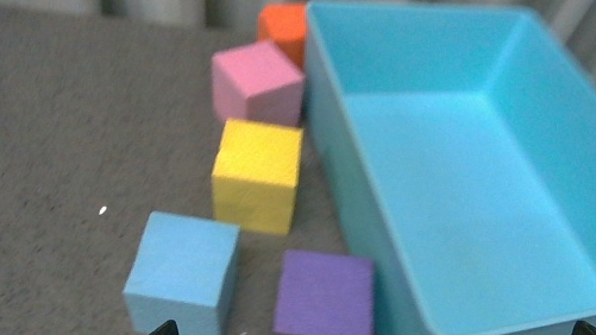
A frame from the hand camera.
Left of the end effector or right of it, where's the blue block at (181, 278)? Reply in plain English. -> Compared with the jaws, the blue block at (181, 278) is off to the left.
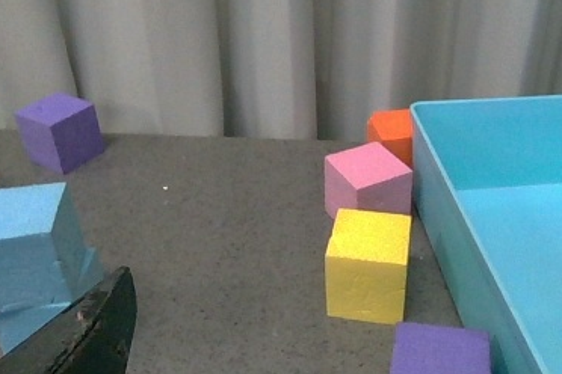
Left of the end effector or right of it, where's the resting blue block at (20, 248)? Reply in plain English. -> Compared with the jaws, the resting blue block at (20, 248) is off to the left.
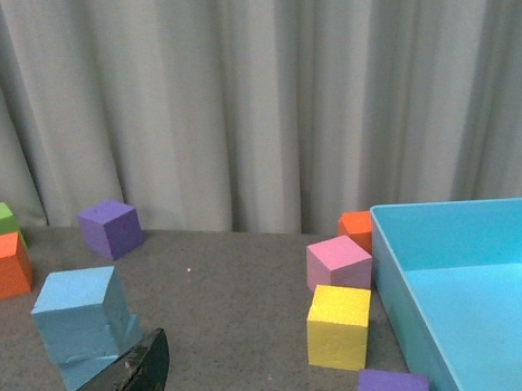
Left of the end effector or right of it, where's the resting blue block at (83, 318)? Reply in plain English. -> Compared with the jaws, the resting blue block at (83, 318) is off to the left.
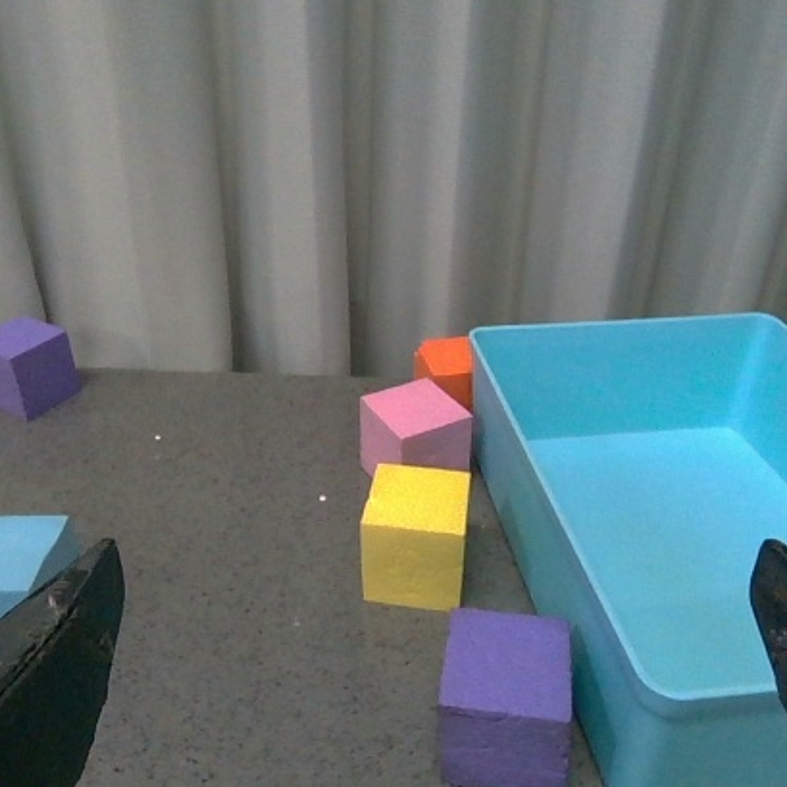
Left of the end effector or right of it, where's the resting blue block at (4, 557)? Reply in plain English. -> Compared with the jaws, the resting blue block at (4, 557) is off to the left.
